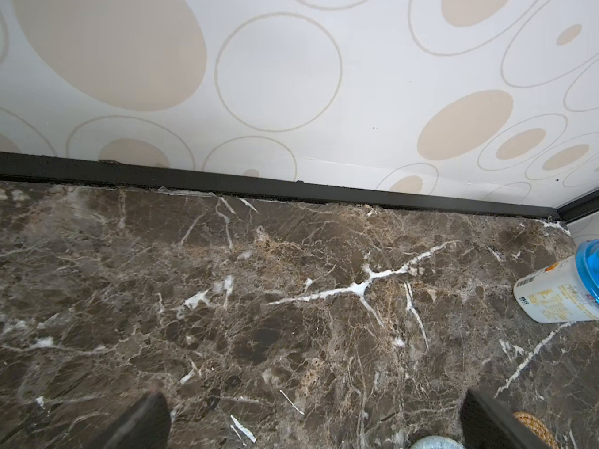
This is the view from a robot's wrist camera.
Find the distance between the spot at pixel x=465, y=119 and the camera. ~32.8 cm
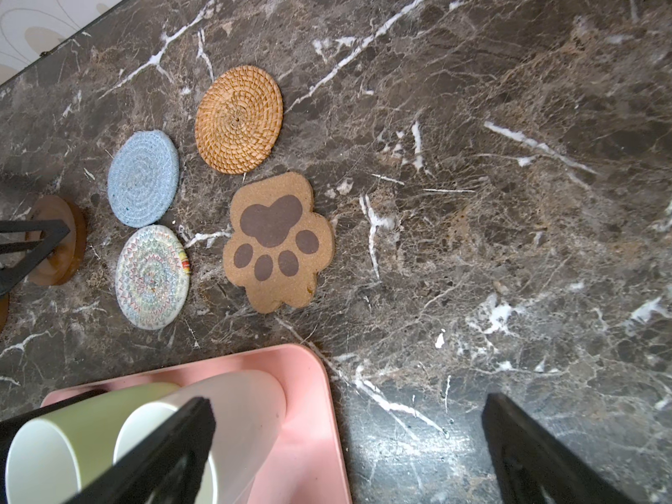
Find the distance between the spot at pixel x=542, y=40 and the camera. ~21.0 cm
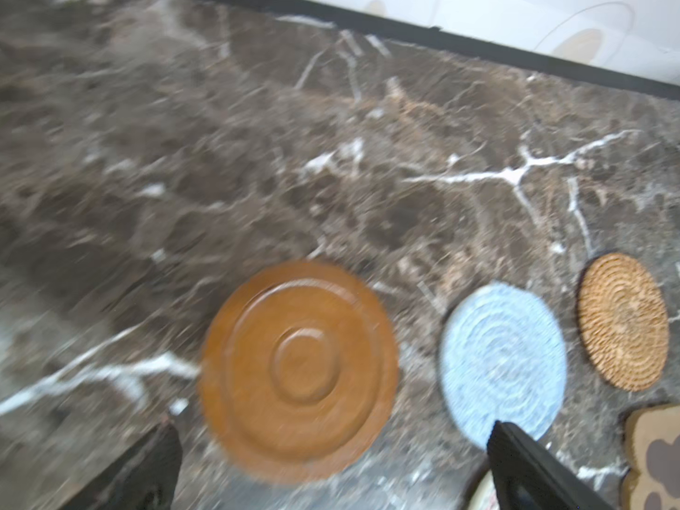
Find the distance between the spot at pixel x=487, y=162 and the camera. ~24.9 cm
